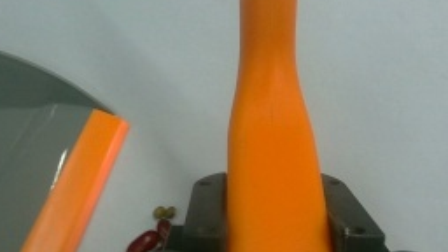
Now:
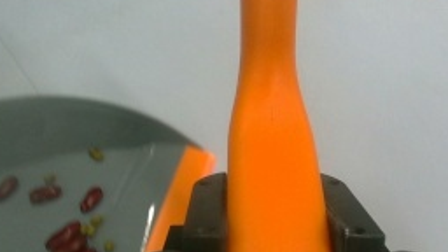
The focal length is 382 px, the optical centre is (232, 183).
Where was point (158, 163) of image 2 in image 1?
[59, 127]
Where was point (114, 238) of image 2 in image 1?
out of view
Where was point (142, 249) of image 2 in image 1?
[28, 230]
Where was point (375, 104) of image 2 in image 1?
[319, 68]
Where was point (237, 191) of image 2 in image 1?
moved
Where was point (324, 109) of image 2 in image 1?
hidden
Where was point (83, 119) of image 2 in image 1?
out of view
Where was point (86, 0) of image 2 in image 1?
out of view
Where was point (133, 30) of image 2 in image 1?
out of view
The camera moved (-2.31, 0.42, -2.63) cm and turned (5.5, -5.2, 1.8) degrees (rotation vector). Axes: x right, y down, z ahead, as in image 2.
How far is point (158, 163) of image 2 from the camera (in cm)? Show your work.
Same point in image 1: (59, 127)
Lens distortion: small
With the camera's turn undone = (59, 127) rotated by (-5.5, 5.2, -1.8) degrees = (99, 170)
Parallax in x = 99 - 158 = -59 px
Pixels from centre = 99 - 232 = -133 px
Depth = (focal length × move right - pixels from centre × move ahead) / parallax = (382 × (-2.31) - (-133) × (-2.63)) / (-59) = (-882.42 - 349.79) / (-59) = -1232.21 / (-59) = 20.9 cm
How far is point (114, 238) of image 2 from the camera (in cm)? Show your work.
Same point in image 1: out of view, so can't triangulate
Depth by eye ≈ 18.2 cm
